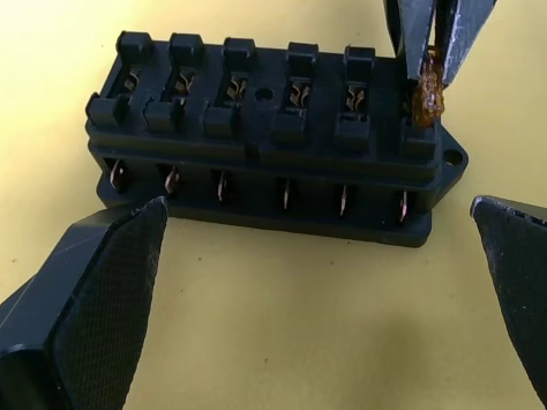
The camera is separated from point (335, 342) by 114mm.
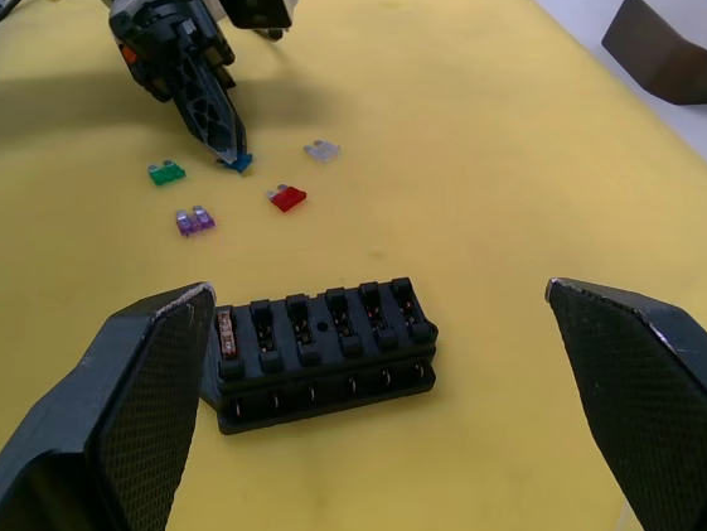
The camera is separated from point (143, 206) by 275mm.
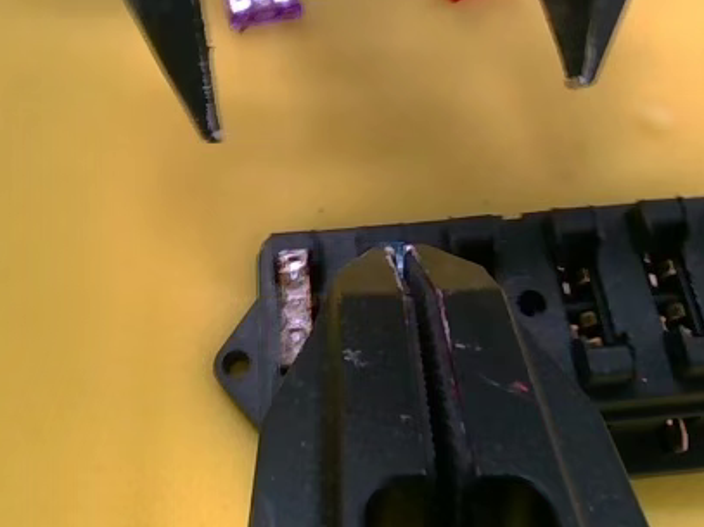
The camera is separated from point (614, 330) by 114mm.
